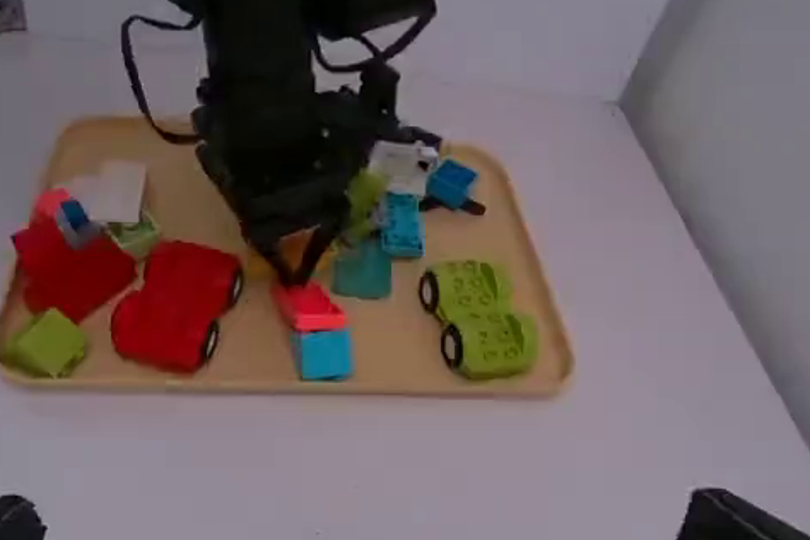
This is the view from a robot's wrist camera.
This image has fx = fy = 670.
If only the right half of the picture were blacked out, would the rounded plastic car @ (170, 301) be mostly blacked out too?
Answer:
no
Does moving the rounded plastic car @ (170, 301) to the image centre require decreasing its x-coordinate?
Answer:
no
